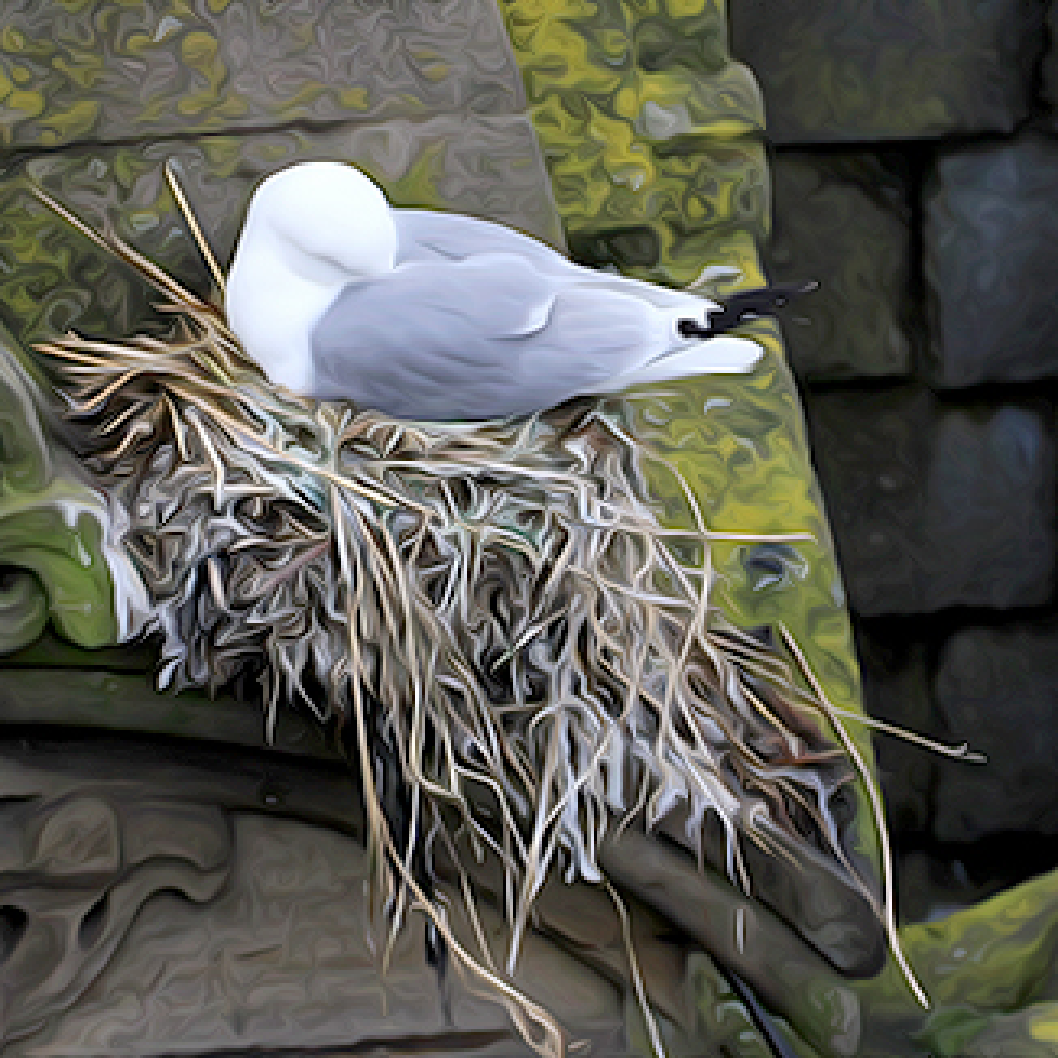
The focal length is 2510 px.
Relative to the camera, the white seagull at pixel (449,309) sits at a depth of 141.9 cm.
